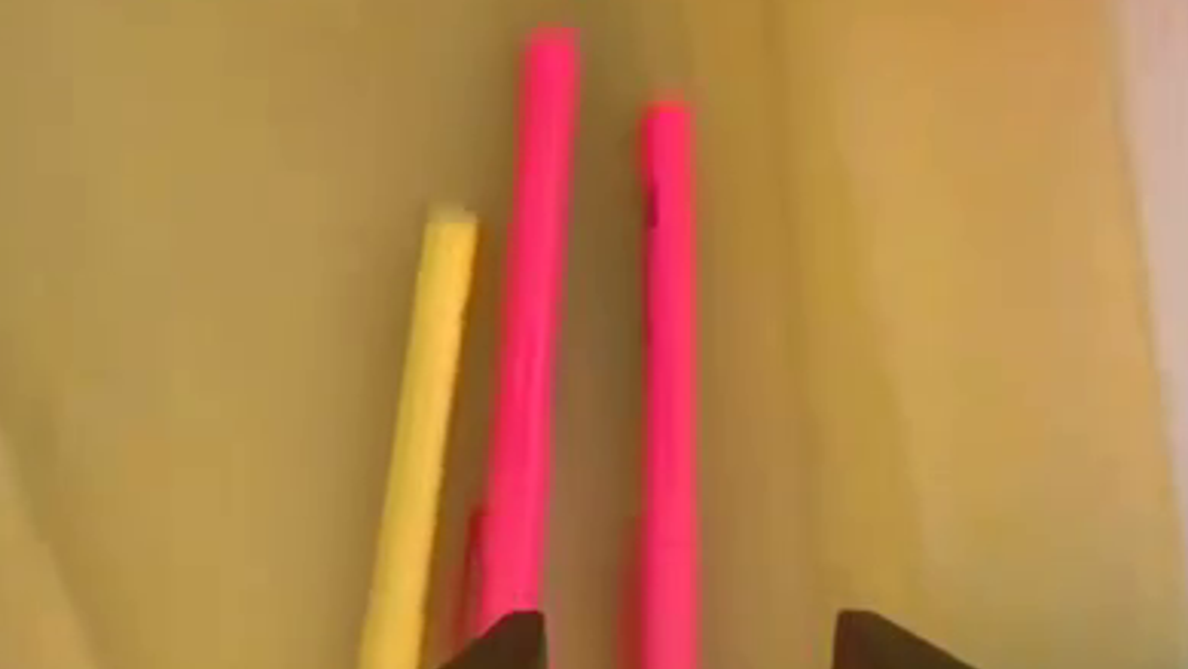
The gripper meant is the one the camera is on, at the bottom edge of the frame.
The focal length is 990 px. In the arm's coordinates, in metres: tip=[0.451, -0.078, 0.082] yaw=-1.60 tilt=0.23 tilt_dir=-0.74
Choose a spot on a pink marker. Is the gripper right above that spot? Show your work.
Pink marker: at (667, 520)
Spot straight below the gripper: (588, 494)
Gap right in the image ≈ 0.015 m
Gap up in the image ≈ -0.005 m
Image right, in the arm's axes = (cos(yaw), sin(yaw)) = (cos(-1.60), sin(-1.60)) = (-0.029, -1.000)
Image up, in the arm's axes = (-sin(yaw), cos(yaw)) = (1.000, -0.029)
Move = gap right · image right + gap up · image up = 0.015 · (-0.029, -1.000) + (-0.005) · (1.000, -0.029) = (-0.005, -0.015) m
Target = tip + move = (0.451, -0.078) + (-0.005, -0.015) = (0.446, -0.093) m
Length of the move = √((-0.005)² + (-0.015)²) = 0.016 m
Lined up (within 0.02 m)? 0.016 < 0.02, so yes
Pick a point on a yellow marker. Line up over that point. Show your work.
Yellow marker: at (398, 603)
Spot straight below the gripper: (588, 494)
Gap right in the image ≈ -0.037 m
Gap up in the image ≈ -0.018 m
Image right, in the arm's axes = (cos(yaw), sin(yaw)) = (cos(-1.60), sin(-1.60)) = (-0.029, -1.000)
Image up, in the arm's axes = (-sin(yaw), cos(yaw)) = (1.000, -0.029)
Move = gap right · image right + gap up · image up = -0.037 · (-0.029, -1.000) + (-0.018) · (1.000, -0.029) = (-0.017, 0.038) m
Target = tip + move = (0.451, -0.078) + (-0.017, 0.038) = (0.434, -0.040) m
Length of the move = √((-0.017)² + 0.038²) = 0.042 m
Lined up before moving (within 0.02 m)? 0.042 ≥ 0.02, so no
